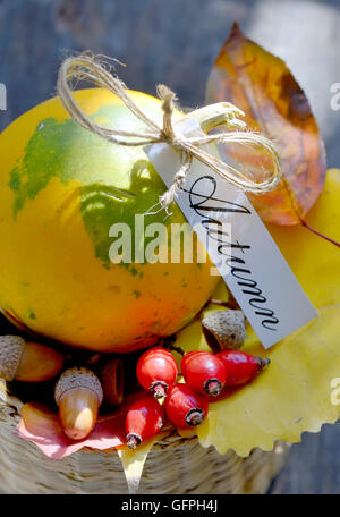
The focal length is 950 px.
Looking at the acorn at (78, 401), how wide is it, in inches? 0.6in.
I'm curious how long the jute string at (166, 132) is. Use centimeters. 7.8cm.
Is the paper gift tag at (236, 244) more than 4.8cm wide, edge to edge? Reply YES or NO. NO.
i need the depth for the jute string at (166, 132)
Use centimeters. 30.4cm.
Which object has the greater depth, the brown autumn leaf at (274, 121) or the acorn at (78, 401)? The brown autumn leaf.
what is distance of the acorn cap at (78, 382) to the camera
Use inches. 12.6in.
